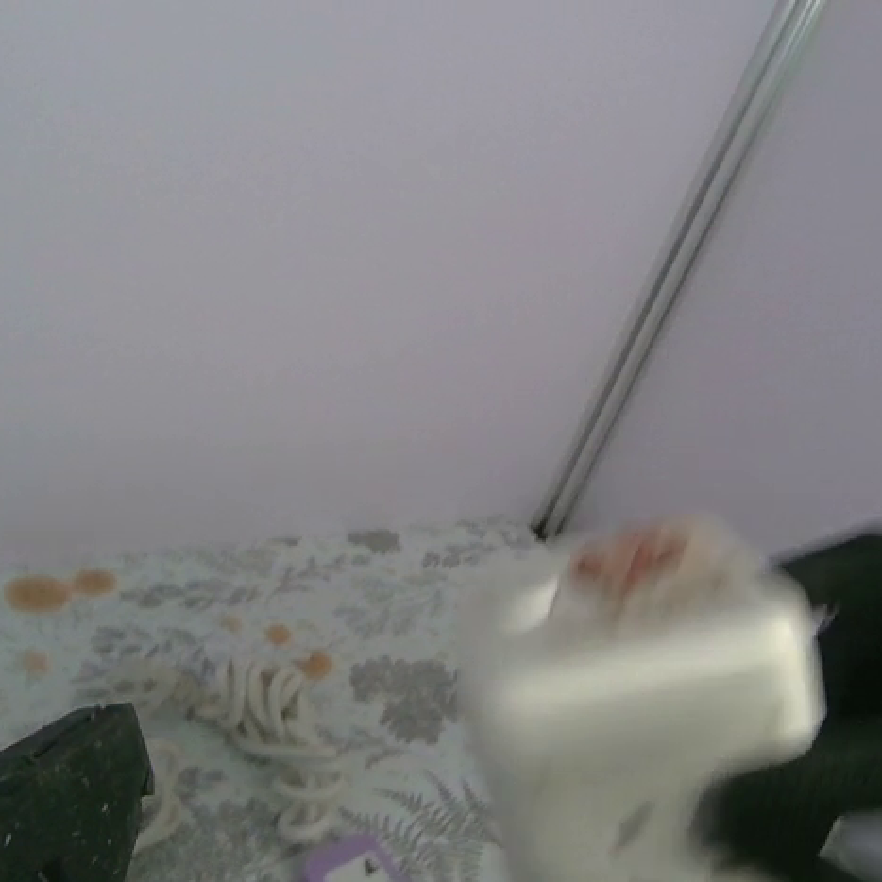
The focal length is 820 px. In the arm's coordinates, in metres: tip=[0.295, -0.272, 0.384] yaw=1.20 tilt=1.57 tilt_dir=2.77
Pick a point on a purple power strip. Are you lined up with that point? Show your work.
Purple power strip: at (333, 864)
Where the gripper would land if lowered vertically: below the picture
Offset right in the picture: about 0.027 m
Offset up in the picture: about 0.245 m
Picture right, in the arm's axes = (cos(yaw), sin(yaw)) = (cos(1.20), sin(1.20)) = (0.362, 0.932)
Picture up, in the arm's axes = (-sin(yaw), cos(yaw)) = (-0.932, 0.362)
Move = offset right * picture right + offset up * picture up = 0.027 * (0.362, 0.932) + 0.245 * (-0.932, 0.362) = (-0.219, 0.114) m
Goal = tip + move = (0.295, -0.272) + (-0.219, 0.114) = (0.076, -0.158) m
Distance to move = sqrt((-0.219)^2 + 0.114^2) = 0.247 m
Lined up (within 0.02 m)? 0.247 >= 0.02, so no
